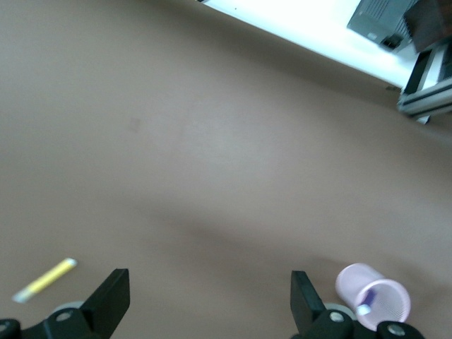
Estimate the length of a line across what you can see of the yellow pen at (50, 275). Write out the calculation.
True span ≈ 14.5 cm
Opposite edges: (15, 301), (74, 259)
Span in pixels = √((74 − 15)² + (301 − 259)²) = 72 px
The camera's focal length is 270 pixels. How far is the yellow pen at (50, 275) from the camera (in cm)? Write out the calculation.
Depth = focal length × true span ÷ span in pixels = 270 × 14.5 ÷ 72 = 54.4 cm
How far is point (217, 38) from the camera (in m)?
0.55
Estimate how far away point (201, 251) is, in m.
0.56
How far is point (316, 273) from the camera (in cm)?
55.7
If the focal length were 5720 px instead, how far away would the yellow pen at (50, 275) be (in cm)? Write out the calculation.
Depth = focal length × true span ÷ span in pixels = 5720 × 14.5 ÷ 72 = 1151.9 cm
